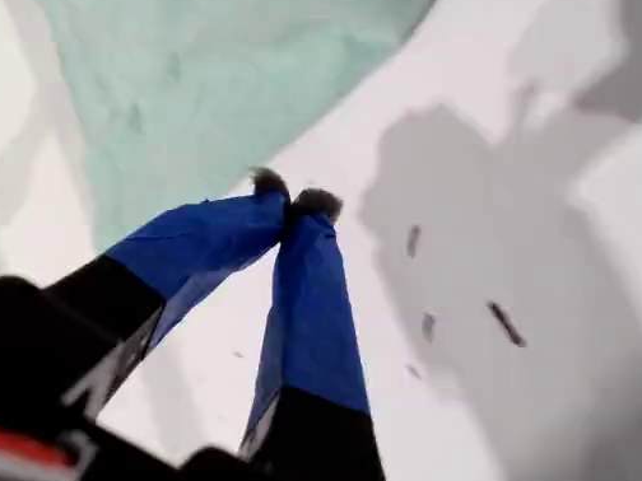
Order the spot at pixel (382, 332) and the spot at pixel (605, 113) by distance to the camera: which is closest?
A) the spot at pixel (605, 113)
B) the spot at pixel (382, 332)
A

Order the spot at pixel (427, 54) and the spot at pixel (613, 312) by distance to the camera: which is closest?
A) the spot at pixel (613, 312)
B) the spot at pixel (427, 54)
A

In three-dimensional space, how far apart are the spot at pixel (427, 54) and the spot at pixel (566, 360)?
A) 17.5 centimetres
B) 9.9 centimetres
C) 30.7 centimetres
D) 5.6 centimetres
B

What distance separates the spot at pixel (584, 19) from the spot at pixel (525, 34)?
1.5 centimetres.

